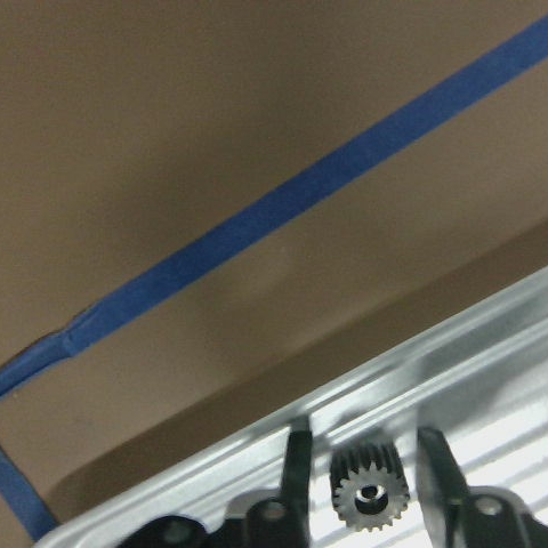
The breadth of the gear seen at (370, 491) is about 0.02 m.
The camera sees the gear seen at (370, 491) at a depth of 0.15 m.
